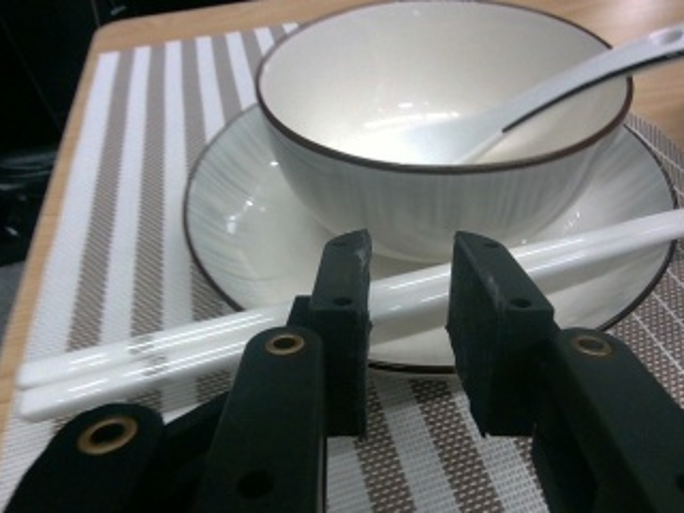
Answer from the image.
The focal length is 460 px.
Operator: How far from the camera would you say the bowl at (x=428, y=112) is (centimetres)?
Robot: 19.2 cm.
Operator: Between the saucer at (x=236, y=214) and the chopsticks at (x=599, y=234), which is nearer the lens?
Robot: The chopsticks.
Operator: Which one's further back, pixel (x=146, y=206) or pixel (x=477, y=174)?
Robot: Pixel (x=146, y=206).
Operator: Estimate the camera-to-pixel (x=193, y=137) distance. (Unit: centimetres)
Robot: 26.5 cm.
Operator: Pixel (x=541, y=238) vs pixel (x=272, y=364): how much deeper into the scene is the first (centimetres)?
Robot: 11.5 cm.
